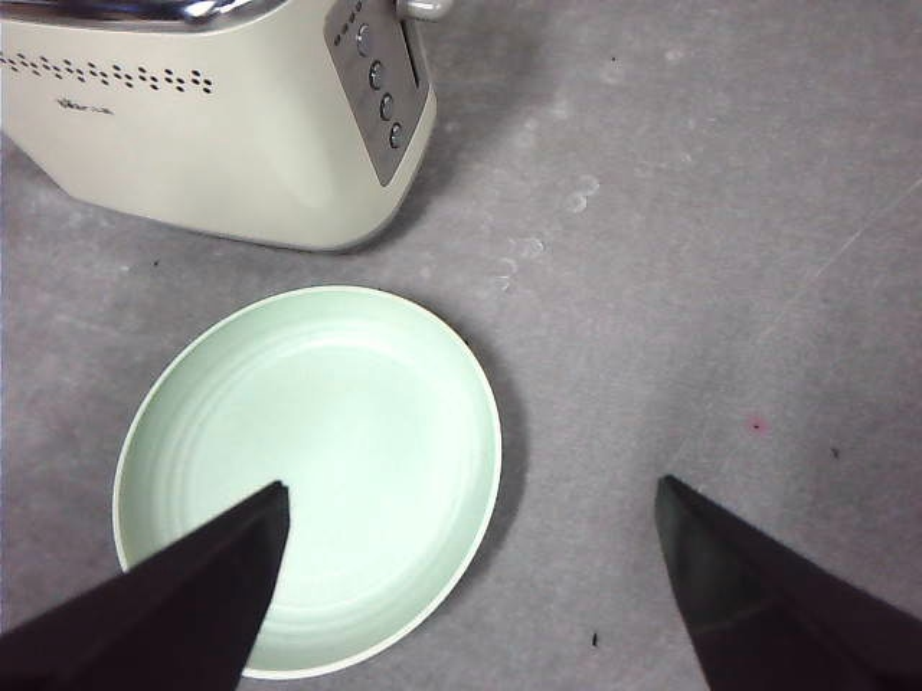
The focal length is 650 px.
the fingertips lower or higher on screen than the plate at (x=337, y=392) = lower
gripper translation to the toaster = left: 9.8 cm, up: 5.9 cm, forward: 21.4 cm
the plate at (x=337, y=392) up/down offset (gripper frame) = down: 8.6 cm
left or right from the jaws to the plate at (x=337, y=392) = left
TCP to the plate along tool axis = 22.8 cm
